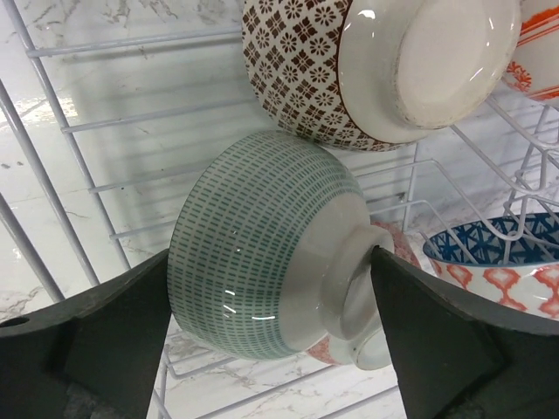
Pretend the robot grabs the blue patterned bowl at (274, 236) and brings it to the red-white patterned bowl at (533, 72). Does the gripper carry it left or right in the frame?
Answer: right
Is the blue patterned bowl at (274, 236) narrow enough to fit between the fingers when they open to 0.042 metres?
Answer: No.
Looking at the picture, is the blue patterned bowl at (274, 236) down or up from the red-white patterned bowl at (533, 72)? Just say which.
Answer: down
